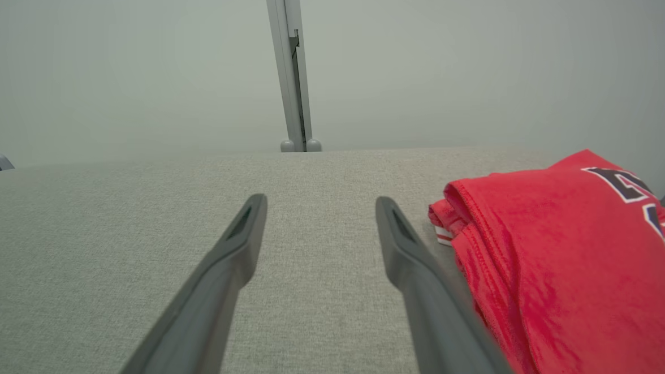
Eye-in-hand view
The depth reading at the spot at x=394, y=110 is 67.1 centimetres.
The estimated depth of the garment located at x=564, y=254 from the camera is 18.0 centimetres.
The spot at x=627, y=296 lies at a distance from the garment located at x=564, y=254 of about 4.3 centimetres.
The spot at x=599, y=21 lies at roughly 53.2 centimetres from the camera.
